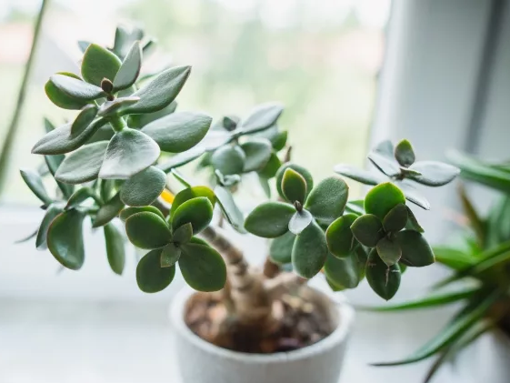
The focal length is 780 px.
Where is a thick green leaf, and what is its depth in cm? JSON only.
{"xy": [65, 139], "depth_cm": 41.9}
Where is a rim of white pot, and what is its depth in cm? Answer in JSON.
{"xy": [262, 357], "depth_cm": 52.0}
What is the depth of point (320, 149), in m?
0.752
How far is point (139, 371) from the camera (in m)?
0.705
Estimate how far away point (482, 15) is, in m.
0.636
